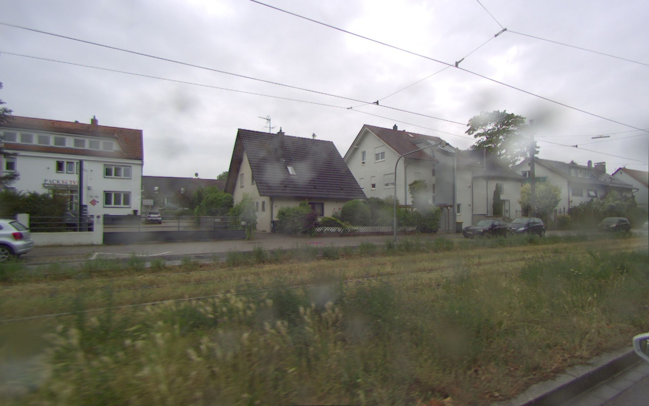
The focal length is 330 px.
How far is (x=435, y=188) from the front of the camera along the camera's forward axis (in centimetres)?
3425

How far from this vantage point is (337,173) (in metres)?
31.3

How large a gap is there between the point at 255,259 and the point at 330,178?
796 inches

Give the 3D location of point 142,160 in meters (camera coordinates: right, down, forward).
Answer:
(-21.74, -5.04, 39.15)

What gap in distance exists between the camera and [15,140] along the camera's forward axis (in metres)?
34.3

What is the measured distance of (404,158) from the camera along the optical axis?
33.3 metres

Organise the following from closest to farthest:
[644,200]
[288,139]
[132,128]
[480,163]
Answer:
[288,139], [132,128], [480,163], [644,200]

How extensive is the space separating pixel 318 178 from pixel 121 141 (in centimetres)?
2667

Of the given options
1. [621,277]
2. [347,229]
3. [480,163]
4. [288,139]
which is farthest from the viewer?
[480,163]

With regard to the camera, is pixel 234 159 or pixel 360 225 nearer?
pixel 360 225

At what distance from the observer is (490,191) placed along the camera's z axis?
147ft

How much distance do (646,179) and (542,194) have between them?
43.8 m

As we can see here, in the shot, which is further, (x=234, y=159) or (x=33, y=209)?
(x=234, y=159)

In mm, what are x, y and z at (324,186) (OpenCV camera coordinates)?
(-245, -1550, 28794)

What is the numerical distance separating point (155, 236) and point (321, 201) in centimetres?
1384

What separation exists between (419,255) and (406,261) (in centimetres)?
190

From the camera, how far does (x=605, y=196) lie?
4448 centimetres

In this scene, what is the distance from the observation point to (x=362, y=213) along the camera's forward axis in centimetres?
2768

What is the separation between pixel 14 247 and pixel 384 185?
29445 millimetres

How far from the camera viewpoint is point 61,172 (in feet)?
116

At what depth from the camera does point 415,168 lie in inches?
1340

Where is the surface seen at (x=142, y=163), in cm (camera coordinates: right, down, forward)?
(-2174, -476, 3921)
